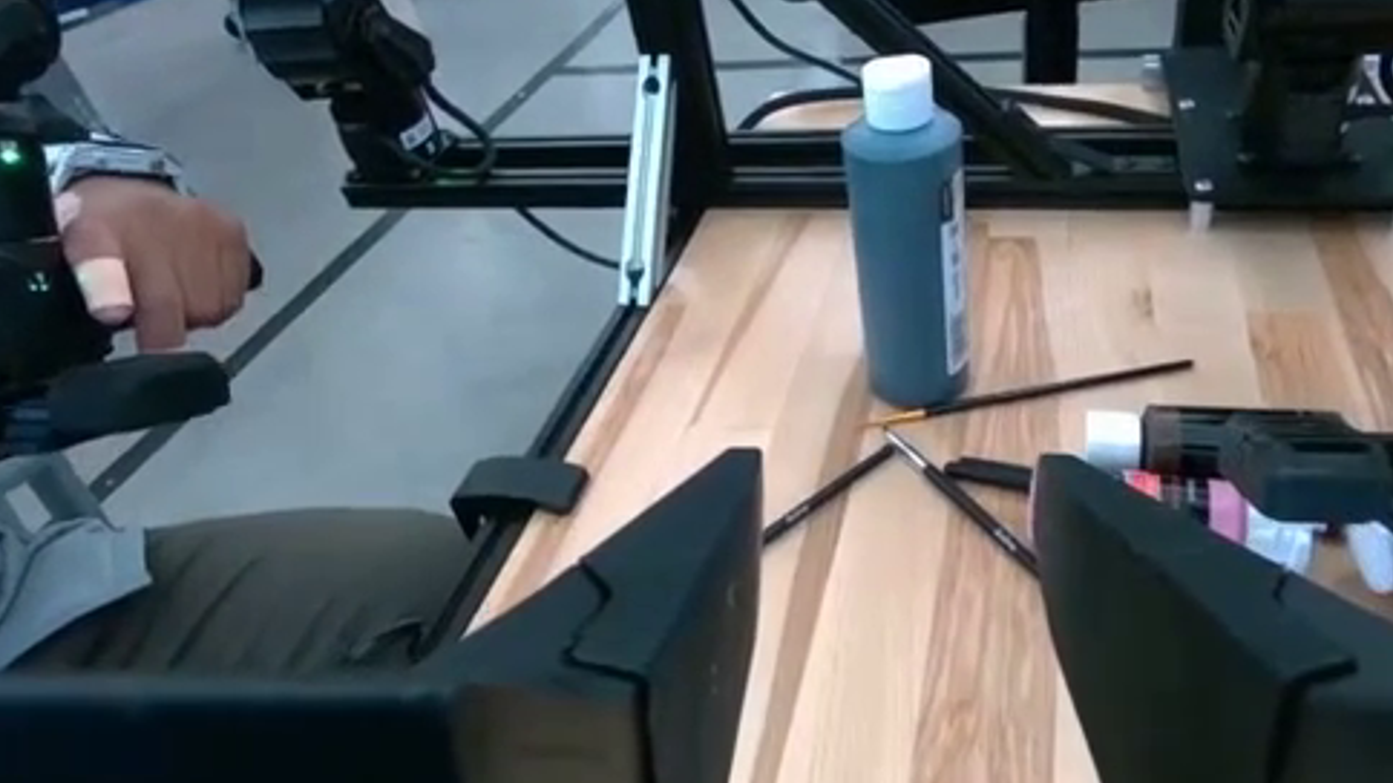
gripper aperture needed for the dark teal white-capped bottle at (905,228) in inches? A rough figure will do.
2
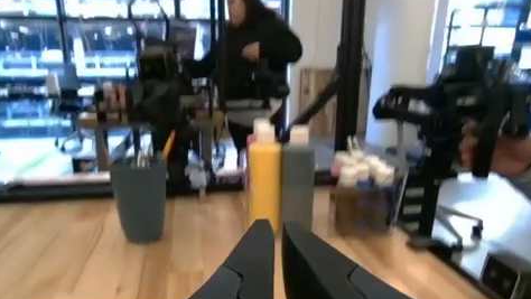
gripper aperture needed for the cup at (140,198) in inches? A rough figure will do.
3
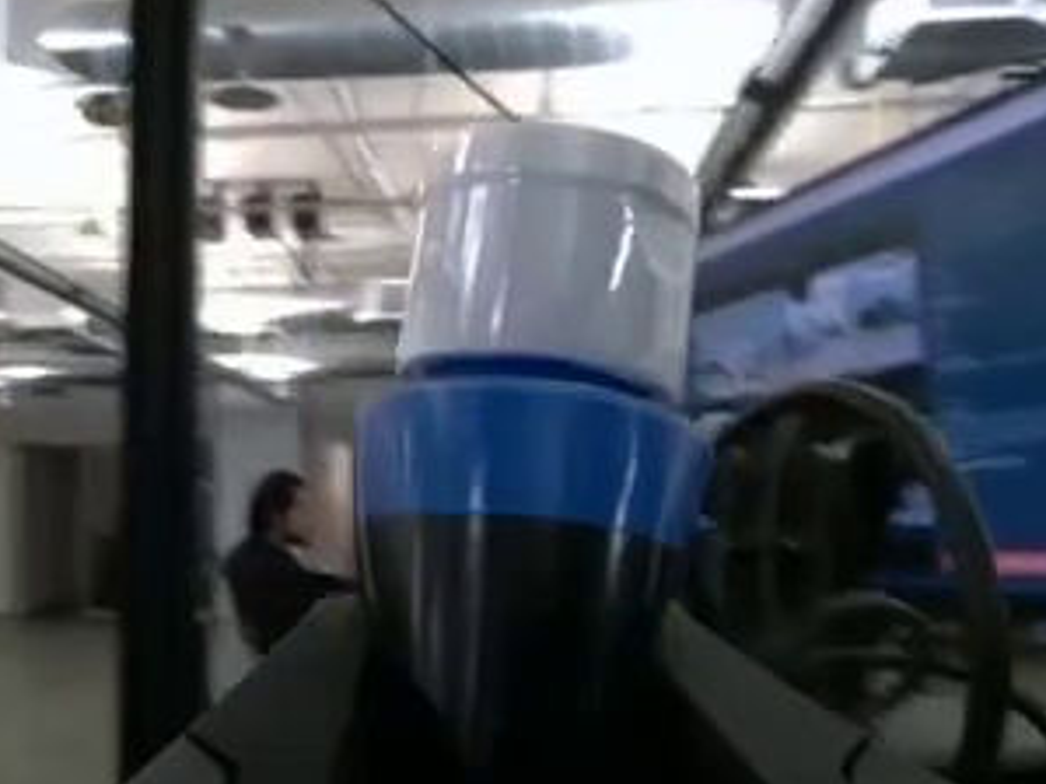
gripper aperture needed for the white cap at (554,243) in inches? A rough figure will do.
1
